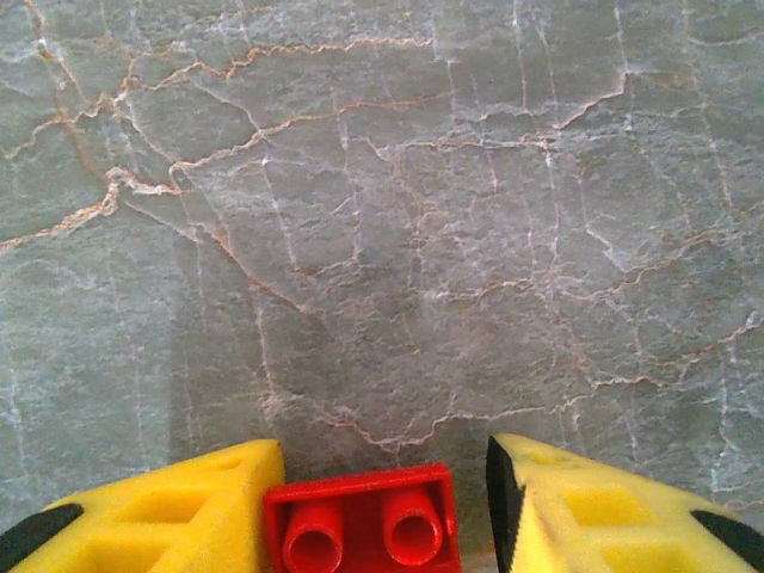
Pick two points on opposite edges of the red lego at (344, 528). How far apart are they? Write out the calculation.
Real span ≈ 3.2 cm
Endpoints: (267, 537), (454, 517)
Span in pixels = √((454 − 267)² + (537 − 517)²) = 188 px
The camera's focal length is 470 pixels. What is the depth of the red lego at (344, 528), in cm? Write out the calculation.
Distance from the camera = focal length × real span / span in pixels = 470 × 3.2 / 188 = 8.0 cm
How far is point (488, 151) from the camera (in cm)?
9.6
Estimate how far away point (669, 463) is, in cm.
10.1
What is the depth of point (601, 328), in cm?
9.9
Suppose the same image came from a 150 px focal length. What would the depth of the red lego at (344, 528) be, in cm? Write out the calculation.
Distance from the camera = focal length × real span / span in pixels = 150 × 3.2 / 188 = 2.6 cm
